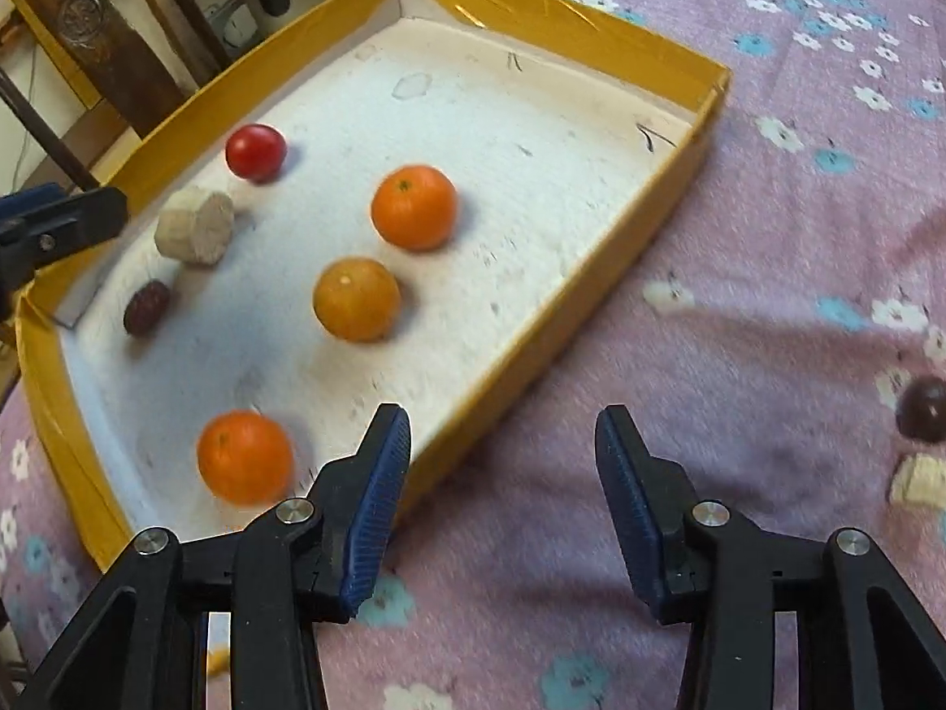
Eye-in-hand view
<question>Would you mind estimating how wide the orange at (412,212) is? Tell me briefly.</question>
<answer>3.4 cm</answer>
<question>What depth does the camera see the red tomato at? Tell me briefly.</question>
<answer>Around 22.4 cm.</answer>
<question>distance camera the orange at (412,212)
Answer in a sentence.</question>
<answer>I'd say 18.8 cm.</answer>
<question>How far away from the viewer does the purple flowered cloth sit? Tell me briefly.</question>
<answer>Looks like 18.1 cm.</answer>
